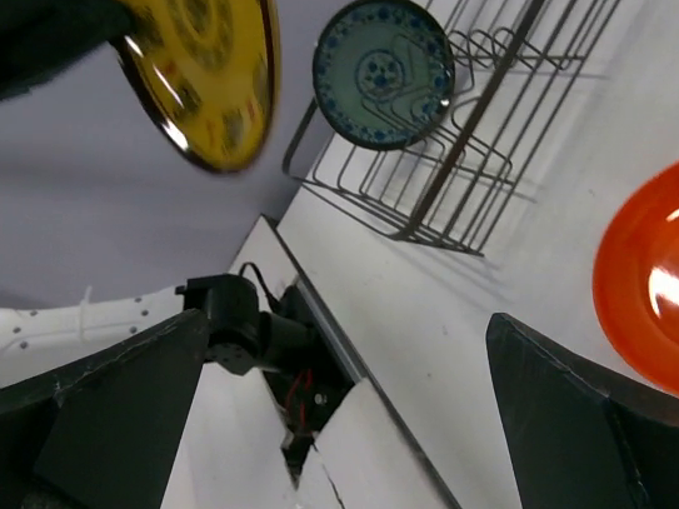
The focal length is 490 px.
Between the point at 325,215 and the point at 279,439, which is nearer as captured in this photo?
the point at 279,439

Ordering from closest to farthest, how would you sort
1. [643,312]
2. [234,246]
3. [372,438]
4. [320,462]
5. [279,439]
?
1. [643,312]
2. [372,438]
3. [320,462]
4. [279,439]
5. [234,246]

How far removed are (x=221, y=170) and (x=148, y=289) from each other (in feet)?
2.019

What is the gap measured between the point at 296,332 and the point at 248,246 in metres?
0.304

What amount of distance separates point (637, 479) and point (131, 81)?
28.2 centimetres

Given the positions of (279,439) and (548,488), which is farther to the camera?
(279,439)

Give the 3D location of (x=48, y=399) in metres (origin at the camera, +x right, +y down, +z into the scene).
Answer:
(-0.048, 0.024, 0.082)

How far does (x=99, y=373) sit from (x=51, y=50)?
22.6 cm

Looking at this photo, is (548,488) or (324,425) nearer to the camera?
(548,488)

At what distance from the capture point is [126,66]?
0.265 m

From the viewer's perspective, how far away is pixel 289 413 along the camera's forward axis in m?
0.545

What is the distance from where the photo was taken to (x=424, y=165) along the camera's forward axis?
52.1 centimetres

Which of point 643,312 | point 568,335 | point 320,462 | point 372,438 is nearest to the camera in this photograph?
point 643,312

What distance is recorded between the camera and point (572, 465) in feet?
0.283

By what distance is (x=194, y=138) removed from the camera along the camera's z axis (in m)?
0.251

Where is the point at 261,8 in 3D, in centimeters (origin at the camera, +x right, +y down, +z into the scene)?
(-3.0, -9.5, 19.0)

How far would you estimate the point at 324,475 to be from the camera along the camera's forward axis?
1.547 ft

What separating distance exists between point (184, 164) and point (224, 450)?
403mm

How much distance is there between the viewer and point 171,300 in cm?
48.8

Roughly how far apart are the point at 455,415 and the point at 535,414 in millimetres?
294

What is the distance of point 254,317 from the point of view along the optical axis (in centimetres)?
49.4

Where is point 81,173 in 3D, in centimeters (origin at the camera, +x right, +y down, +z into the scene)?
(-35.0, -11.1, 68.2)

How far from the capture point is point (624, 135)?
34.5 centimetres
